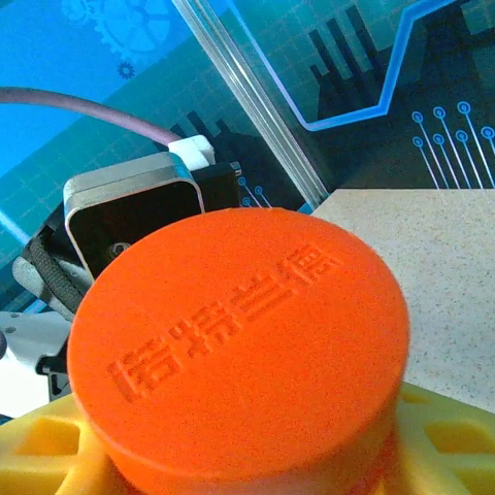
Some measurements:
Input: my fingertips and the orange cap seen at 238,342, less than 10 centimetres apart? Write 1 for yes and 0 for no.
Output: 1
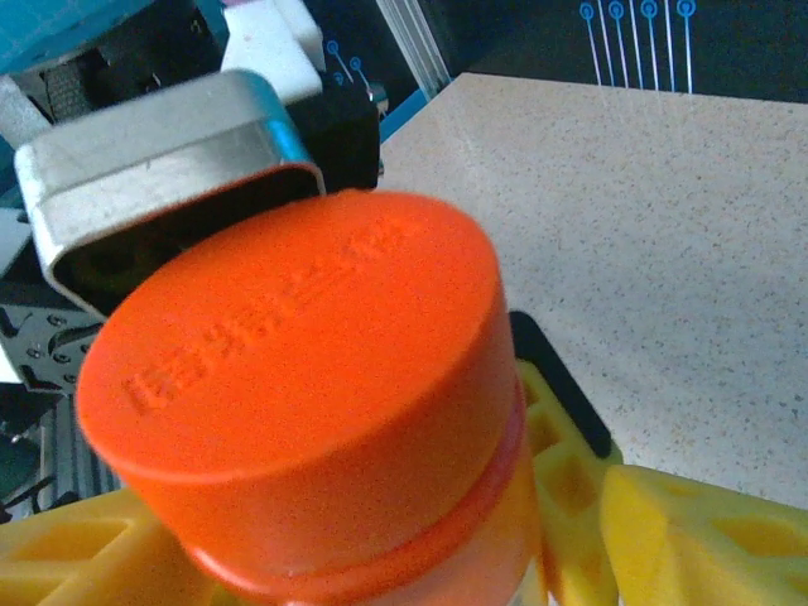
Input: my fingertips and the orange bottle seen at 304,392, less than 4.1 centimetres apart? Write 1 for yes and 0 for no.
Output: 0
